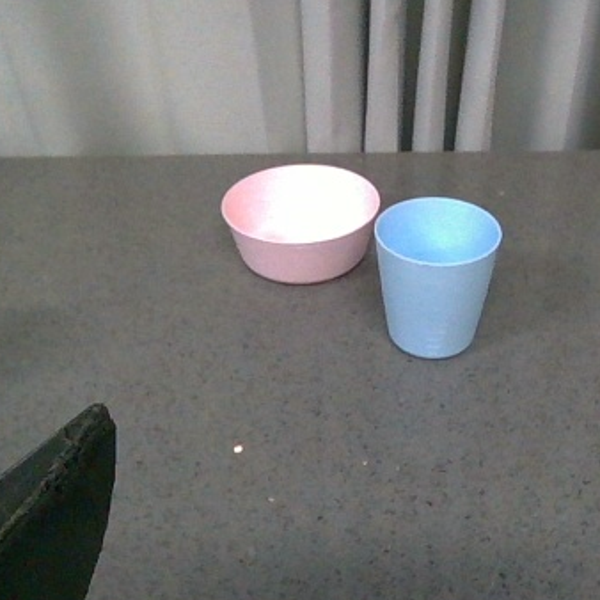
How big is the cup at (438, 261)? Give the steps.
Actual size ≈ 10.2 cm
Edges: (438, 197), (438, 357)
Size in pixels = 357 − 197 = 160 px
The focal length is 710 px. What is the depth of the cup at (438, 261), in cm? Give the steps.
Distance = focal length × actual size ÷ size in pixels = 710 × 10.2 ÷ 160 = 45.3 cm
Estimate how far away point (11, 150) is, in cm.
72.5
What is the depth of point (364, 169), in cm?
67.4
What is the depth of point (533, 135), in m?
0.719
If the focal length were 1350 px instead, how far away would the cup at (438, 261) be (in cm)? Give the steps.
Distance = focal length × actual size ÷ size in pixels = 1350 × 10.2 ÷ 160 = 86.1 cm
